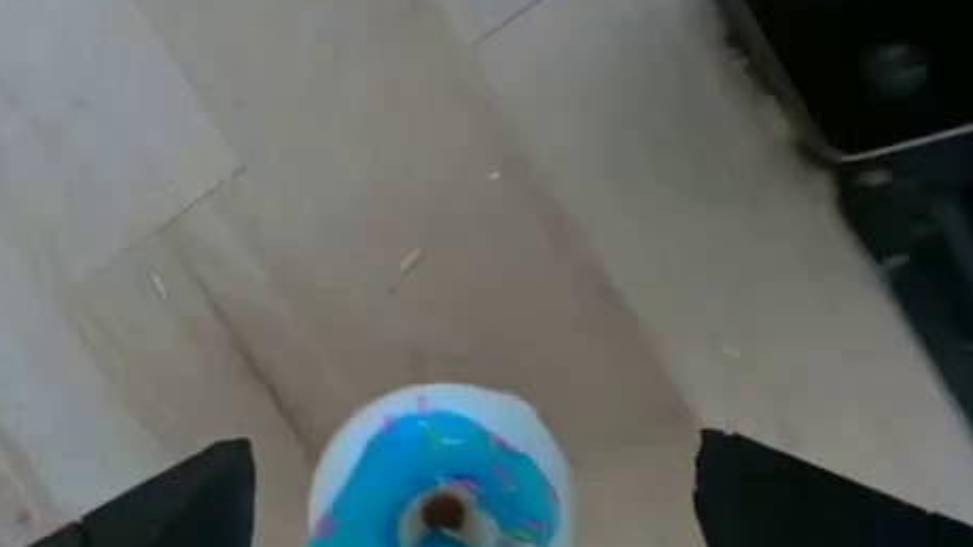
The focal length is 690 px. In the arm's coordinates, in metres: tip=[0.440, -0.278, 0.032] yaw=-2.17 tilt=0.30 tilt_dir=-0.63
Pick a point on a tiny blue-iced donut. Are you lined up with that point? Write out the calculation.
Tiny blue-iced donut: at (439, 516)
Spot straight below the gripper: (461, 432)
Gap right in the picture ≈ -0.004 m
Gap up in the picture ≈ -0.016 m
Picture right, in the arm's axes = (cos(yaw), sin(yaw)) = (cos(-2.17), sin(-2.17)) = (-0.564, -0.826)
Picture up, in the arm's axes = (-sin(yaw), cos(yaw)) = (0.826, -0.564)
Move = gap right · picture right + gap up · picture up = -0.004 · (-0.564, -0.826) + (-0.016) · (0.826, -0.564) = (-0.011, 0.012) m
Goal = tip + move = (0.440, -0.278) + (-0.011, 0.012) = (0.429, -0.266) m
Length of the move = √((-0.011)² + 0.012²) = 0.016 m
Lined up (within 0.02 m)? 0.016 < 0.02, so yes
